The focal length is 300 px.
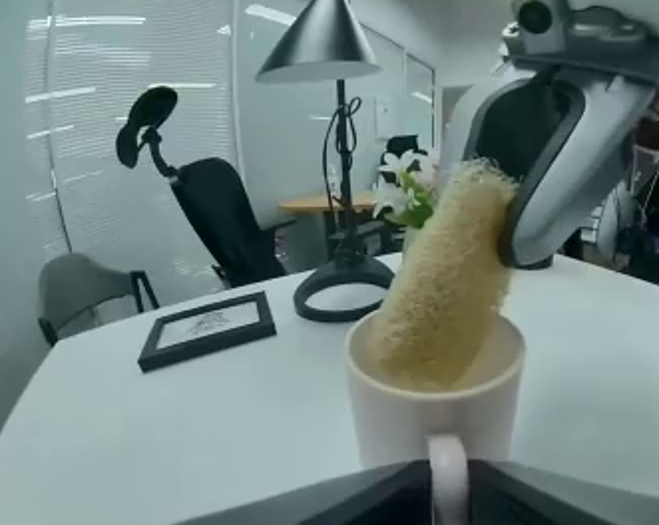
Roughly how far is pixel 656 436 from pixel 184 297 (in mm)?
2088

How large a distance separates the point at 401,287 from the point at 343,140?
1.261 ft

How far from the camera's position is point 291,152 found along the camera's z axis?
240.7cm

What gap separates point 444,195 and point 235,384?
0.795ft

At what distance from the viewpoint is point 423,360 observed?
11.2 cm

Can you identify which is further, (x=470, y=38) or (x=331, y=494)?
(x=470, y=38)

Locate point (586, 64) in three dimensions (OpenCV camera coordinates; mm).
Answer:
(108, -102, 97)

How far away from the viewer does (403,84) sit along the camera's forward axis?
10.835 ft

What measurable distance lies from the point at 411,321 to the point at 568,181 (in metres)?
0.084

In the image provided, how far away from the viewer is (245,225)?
0.861 meters

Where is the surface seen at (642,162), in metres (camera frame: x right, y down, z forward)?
(0.183, -0.075, 0.119)

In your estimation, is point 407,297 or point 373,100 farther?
point 373,100

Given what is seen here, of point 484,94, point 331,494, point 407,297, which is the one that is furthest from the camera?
point 484,94

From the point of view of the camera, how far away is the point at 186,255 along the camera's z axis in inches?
74.17

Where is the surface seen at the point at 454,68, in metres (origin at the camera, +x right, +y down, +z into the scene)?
(1.489, -2.740, 3.620)

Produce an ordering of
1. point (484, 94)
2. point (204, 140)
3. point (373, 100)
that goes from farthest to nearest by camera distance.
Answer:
point (373, 100) → point (204, 140) → point (484, 94)

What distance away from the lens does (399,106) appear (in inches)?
130.64

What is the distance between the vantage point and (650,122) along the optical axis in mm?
93

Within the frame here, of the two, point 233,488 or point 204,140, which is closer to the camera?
point 233,488

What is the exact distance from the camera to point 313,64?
29.7cm

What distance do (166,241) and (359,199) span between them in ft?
3.840

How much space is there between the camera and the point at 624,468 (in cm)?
9.4

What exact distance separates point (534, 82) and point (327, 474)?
25.0 cm
